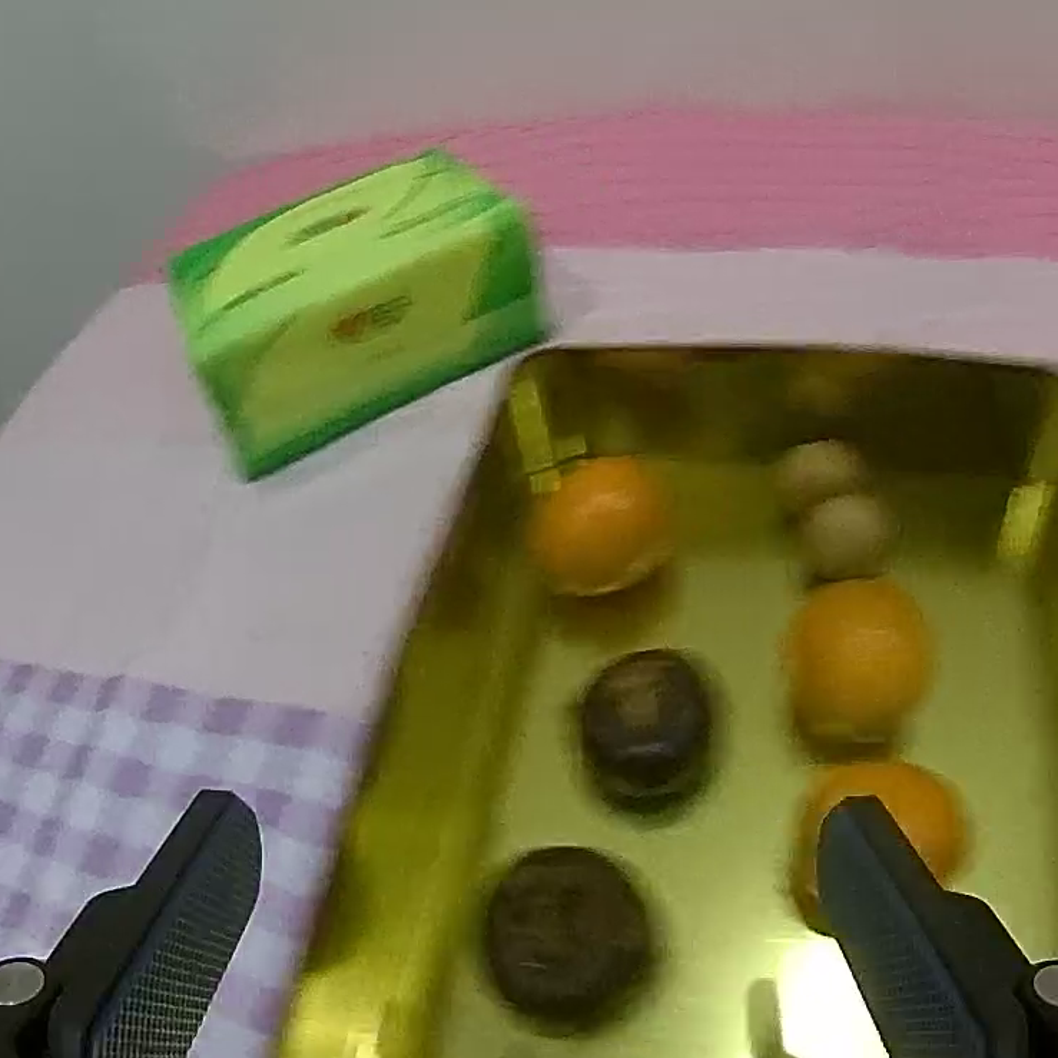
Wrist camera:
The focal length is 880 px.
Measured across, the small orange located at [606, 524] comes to 0.04 metres.
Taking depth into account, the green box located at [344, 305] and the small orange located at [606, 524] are 0.13 metres apart.
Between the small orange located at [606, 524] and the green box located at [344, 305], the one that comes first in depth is the small orange.
